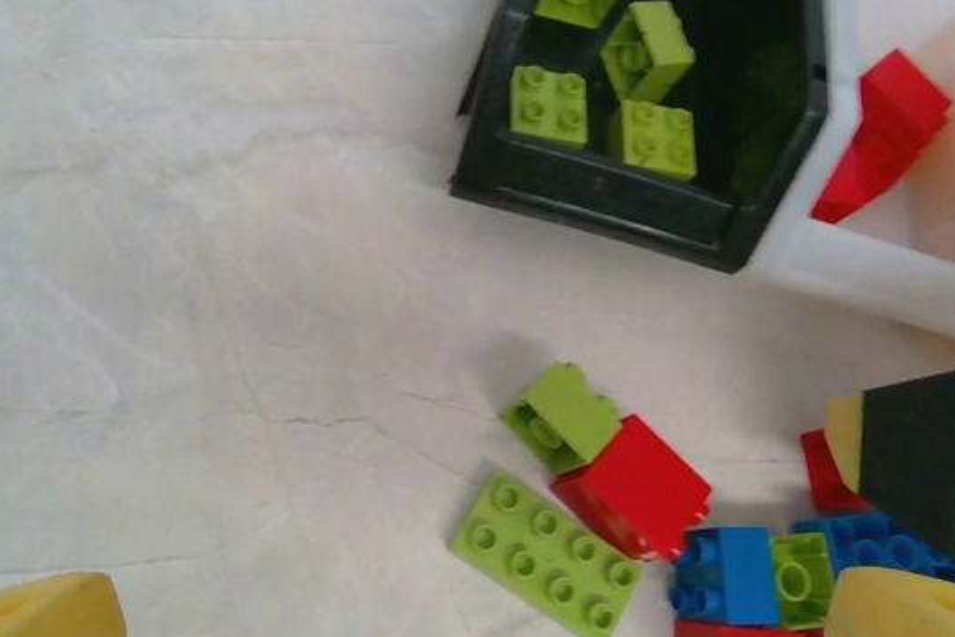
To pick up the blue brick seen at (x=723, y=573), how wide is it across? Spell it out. Thirty-two millimetres.
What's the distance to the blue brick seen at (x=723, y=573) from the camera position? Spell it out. Two hundred thirty-four millimetres.
